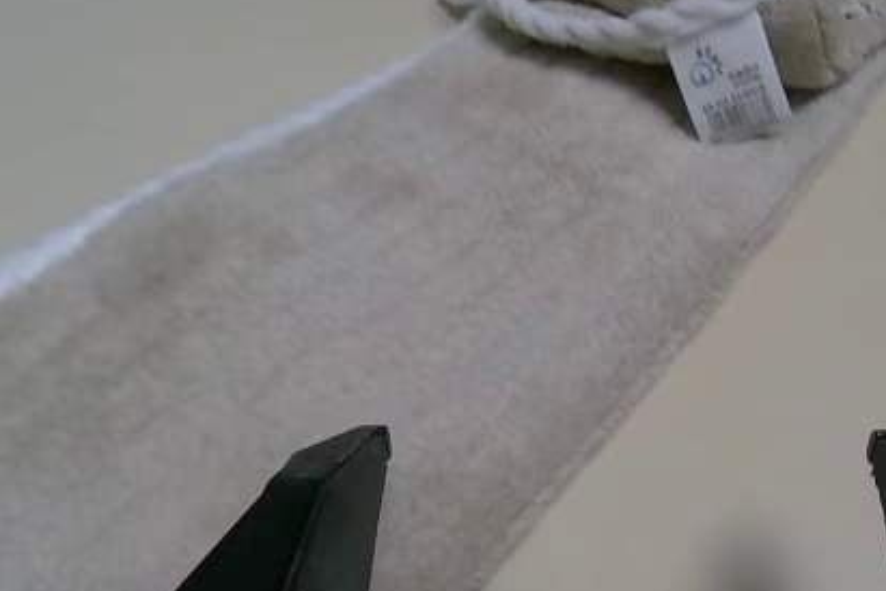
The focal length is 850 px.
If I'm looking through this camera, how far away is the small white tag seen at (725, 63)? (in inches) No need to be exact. 9
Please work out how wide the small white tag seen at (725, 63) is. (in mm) 26
